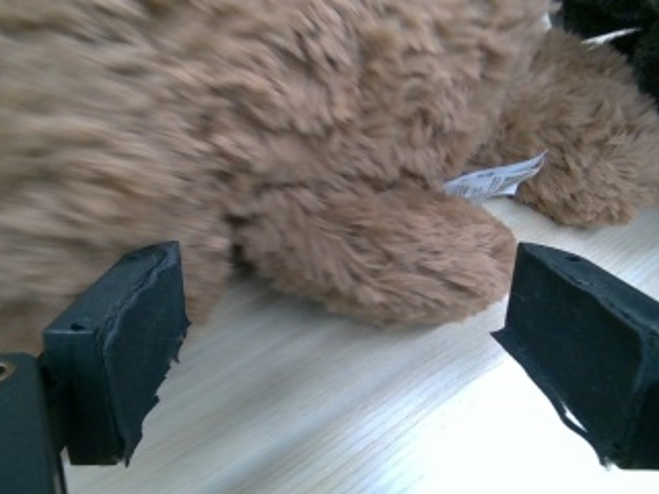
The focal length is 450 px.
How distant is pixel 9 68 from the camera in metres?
0.09

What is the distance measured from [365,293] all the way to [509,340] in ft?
0.20

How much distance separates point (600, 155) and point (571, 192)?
2.0 cm

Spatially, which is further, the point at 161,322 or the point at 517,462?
the point at 517,462

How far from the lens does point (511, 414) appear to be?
0.17 meters

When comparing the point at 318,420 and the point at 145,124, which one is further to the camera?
the point at 318,420

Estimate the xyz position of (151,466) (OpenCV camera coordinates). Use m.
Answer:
(-0.057, 0.070, 0.139)

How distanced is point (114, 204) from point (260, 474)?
0.10 metres

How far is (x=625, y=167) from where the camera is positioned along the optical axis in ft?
0.69

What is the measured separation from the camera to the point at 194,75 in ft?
0.35

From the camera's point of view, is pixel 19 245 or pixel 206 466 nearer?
pixel 19 245

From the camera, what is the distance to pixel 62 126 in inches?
3.85

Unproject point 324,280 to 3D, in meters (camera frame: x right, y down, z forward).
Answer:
(-0.002, 0.011, 0.150)

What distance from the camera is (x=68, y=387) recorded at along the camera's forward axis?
0.07 meters

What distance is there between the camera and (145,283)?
0.08m

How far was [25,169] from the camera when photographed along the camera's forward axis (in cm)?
9.9

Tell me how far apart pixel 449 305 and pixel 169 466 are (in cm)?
10.6
